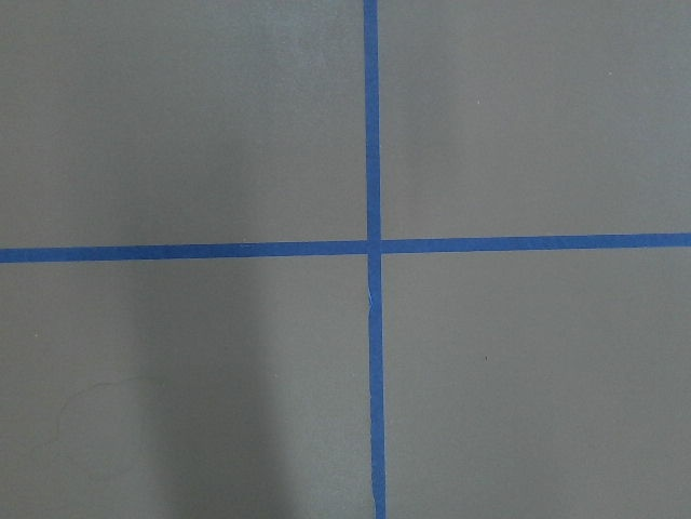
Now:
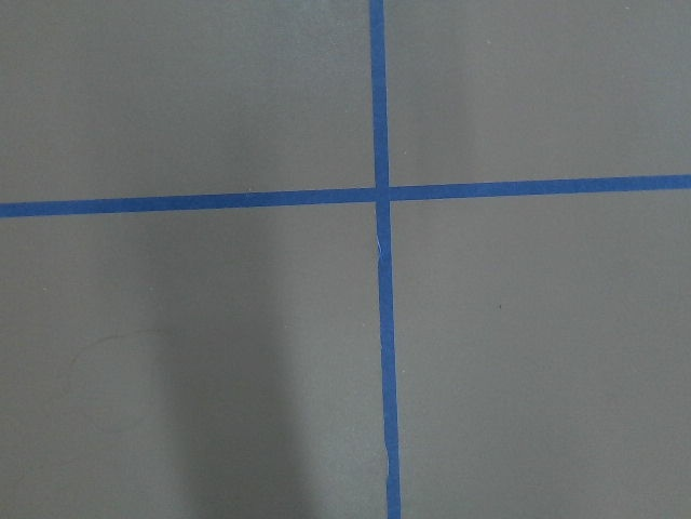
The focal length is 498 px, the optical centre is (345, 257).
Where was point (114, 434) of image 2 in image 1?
[102, 481]
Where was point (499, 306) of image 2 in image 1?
[485, 357]
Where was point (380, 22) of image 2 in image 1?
[375, 80]
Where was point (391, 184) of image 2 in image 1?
[383, 237]
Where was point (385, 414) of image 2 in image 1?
[373, 463]
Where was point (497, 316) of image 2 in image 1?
[483, 367]
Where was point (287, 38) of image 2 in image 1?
[284, 93]
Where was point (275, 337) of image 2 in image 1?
[266, 386]
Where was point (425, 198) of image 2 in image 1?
[416, 251]
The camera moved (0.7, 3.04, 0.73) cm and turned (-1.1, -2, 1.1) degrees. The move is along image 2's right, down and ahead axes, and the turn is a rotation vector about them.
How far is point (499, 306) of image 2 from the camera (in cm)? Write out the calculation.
Match in image 1: (485, 357)
Lens distortion: small
Without the rotation = (485, 357) rotated by (1.1, 2, -1.1) degrees = (505, 345)
Shift in y = 345 - 306 = 39 px
Pixels from centre = 345 - 257 = 88 px
Depth = (focal length * move down - pixels from centre * move ahead) / shift = (498 * 3.04 - 88 * 0.73) / 39 = (1513.92 - 64.24) / 39 = 1449.68 / 39 = 37.2 cm
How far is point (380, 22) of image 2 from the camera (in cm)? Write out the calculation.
Match in image 1: (375, 80)
Lens distortion: small
Without the rotation = (375, 80) rotated by (1.1, 2, -1.1) degrees = (389, 68)
Shift in y = 68 - 22 = 46 px
Pixels from centre = 68 - 257 = -189 px
Depth = (focal length * move down - pixels from centre * move ahead) / shift = (498 * 3.04 - (-189) * 0.73) / 46 = (1513.92 - (-137.97)) / 46 = 1651.89 / 46 = 35.9 cm
